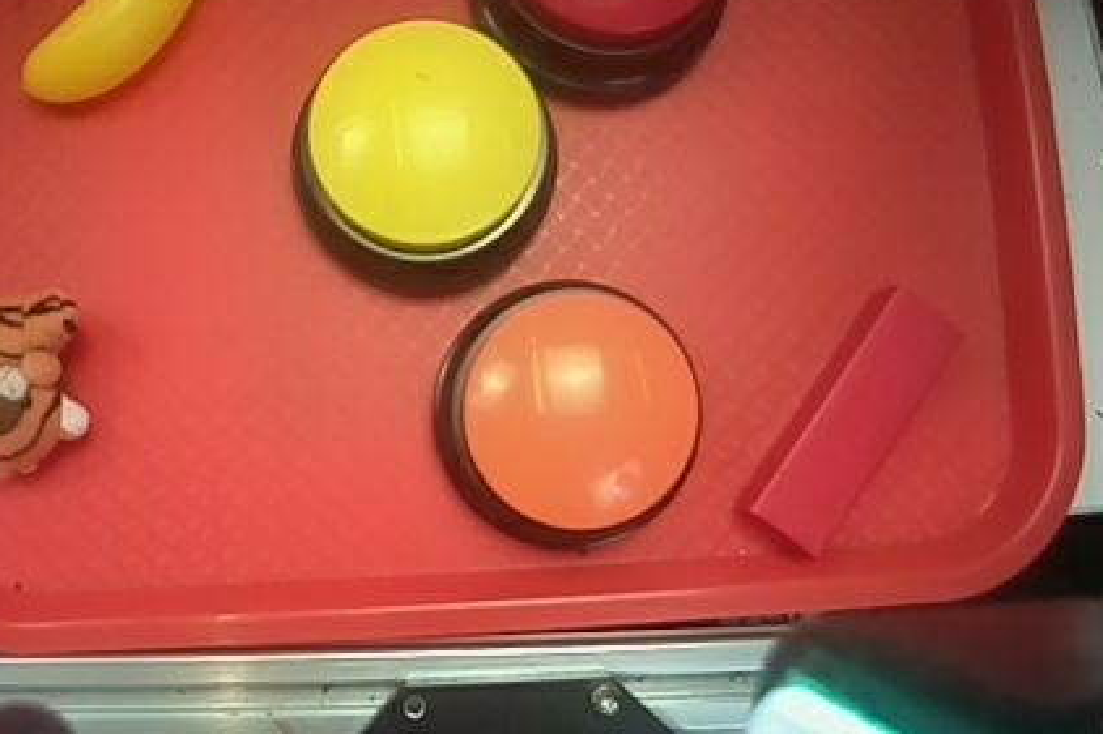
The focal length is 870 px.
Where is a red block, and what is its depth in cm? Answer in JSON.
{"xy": [850, 416], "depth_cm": 29.4}
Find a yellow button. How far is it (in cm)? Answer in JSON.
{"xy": [422, 139], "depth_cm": 27.1}
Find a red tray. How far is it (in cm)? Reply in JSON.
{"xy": [273, 560], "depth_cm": 29.8}
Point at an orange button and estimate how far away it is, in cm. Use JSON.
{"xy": [576, 411], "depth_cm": 26.9}
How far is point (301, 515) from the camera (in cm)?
29.8
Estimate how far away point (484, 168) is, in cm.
27.2
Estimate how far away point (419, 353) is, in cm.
30.0
